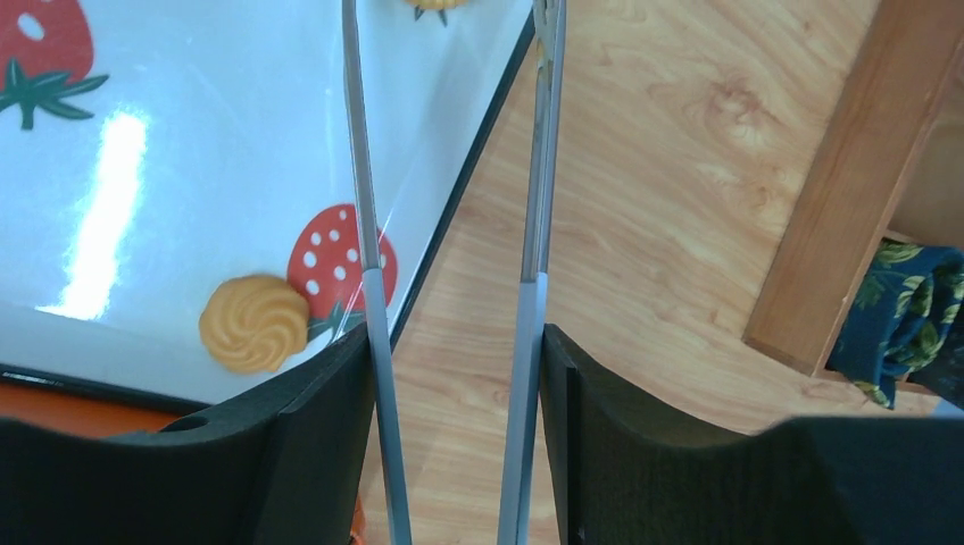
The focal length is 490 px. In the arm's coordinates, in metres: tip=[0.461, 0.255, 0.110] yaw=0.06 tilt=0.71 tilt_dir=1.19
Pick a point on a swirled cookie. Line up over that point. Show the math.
Swirled cookie: at (252, 324)
Going straight down, the gripper lands at: (408, 278)
Error right in the picture ≈ -0.064 m
Error up in the picture ≈ -0.013 m
Picture right, in the arm's axes = (cos(yaw), sin(yaw)) = (cos(0.06), sin(0.06)) = (0.998, 0.060)
Picture up, in the arm's axes = (-sin(yaw), cos(yaw)) = (-0.060, 0.998)
Move = error right · picture right + error up · picture up = -0.064 · (0.998, 0.060) + (-0.013) · (-0.060, 0.998) = (-0.063, -0.017) m
New position = tip + move = (0.461, 0.255) + (-0.063, -0.017) = (0.398, 0.238) m
Length of the move = √((-0.063)² + (-0.017)²) = 0.065 m
Lined up before the move (within 0.02 m)? 0.065 ≥ 0.02, so no
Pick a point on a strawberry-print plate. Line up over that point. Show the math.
Strawberry-print plate: at (179, 190)
Going straight down, the gripper lands at: (408, 278)
Error right in the picture ≈ -0.084 m
Error up in the picture ≈ 0.040 m
Picture right, in the arm's axes = (cos(yaw), sin(yaw)) = (cos(0.06), sin(0.06)) = (0.998, 0.060)
Picture up, in the arm's axes = (-sin(yaw), cos(yaw)) = (-0.060, 0.998)
Move = error right · picture right + error up · picture up = -0.084 · (0.998, 0.060) + 0.040 · (-0.060, 0.998) = (-0.086, 0.035) m
New position = tip + move = (0.461, 0.255) + (-0.086, 0.035) = (0.375, 0.290) m
Length of the move = √((-0.086)² + 0.035²) = 0.093 m
Lined up before the move (within 0.02 m)? 0.093 ≥ 0.02, so no
